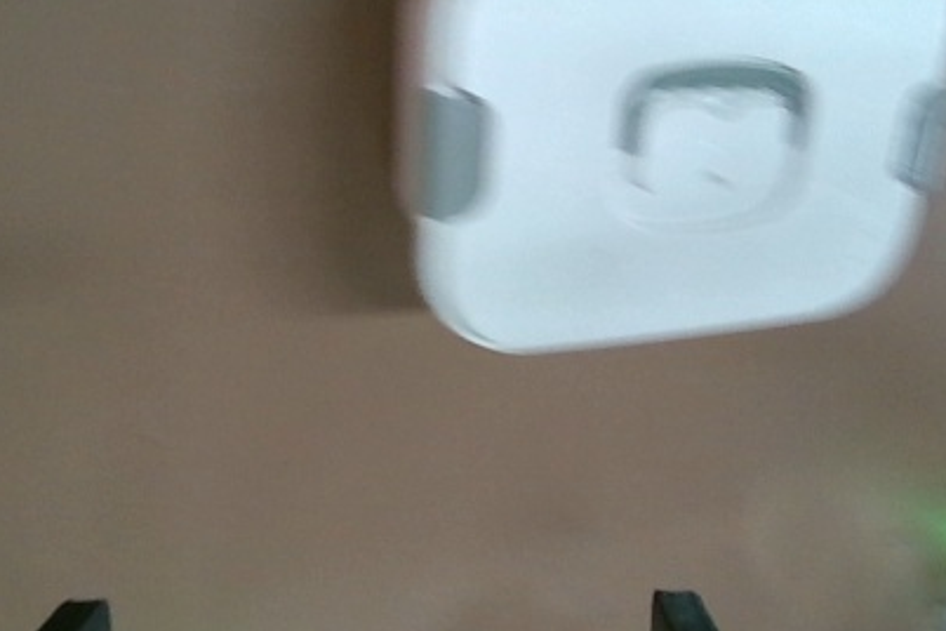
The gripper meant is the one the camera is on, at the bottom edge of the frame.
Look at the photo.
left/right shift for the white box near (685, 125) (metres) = 0.144 to the right
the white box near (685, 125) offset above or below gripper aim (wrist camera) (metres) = 0.110 up
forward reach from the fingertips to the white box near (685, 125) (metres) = 0.355
